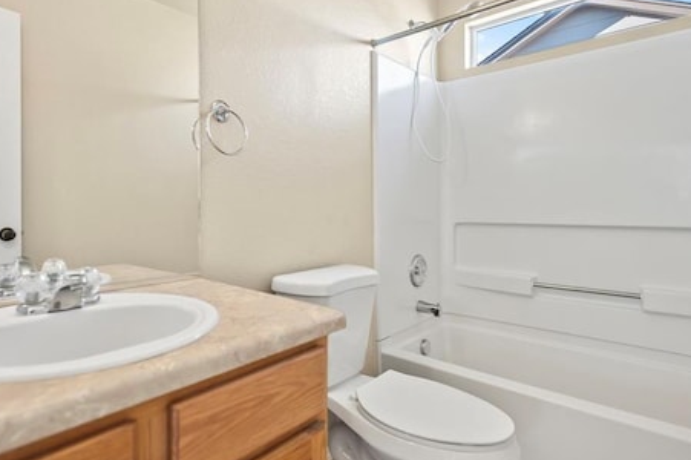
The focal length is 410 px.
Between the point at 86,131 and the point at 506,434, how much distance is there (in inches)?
55.3

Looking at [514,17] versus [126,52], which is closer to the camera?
[126,52]

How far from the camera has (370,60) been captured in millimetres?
1970

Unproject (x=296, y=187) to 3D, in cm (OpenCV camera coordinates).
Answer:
(-20, -17, 161)

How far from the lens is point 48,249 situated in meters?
0.91

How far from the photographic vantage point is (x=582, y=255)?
2.13m

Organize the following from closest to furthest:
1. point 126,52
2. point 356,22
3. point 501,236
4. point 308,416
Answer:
1. point 308,416
2. point 126,52
3. point 356,22
4. point 501,236

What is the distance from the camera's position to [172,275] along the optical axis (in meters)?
1.17

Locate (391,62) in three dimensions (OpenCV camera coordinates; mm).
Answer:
(232, -875, 2080)

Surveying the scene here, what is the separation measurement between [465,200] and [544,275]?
586mm

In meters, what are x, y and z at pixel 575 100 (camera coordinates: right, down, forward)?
(1.15, -0.66, 2.10)

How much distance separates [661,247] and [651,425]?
0.88 m

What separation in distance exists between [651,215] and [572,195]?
0.33 meters

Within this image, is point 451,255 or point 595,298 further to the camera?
point 451,255

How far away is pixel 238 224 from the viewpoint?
1.40 meters

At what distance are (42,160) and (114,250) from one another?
28 cm

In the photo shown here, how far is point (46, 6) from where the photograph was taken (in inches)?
34.7

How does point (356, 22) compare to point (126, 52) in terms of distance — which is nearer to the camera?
point (126, 52)

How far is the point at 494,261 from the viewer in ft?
7.85

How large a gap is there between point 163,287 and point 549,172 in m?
1.97

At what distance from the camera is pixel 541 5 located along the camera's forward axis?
2.29m

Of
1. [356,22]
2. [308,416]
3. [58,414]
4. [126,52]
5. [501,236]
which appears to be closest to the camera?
[58,414]

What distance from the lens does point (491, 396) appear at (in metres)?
1.67
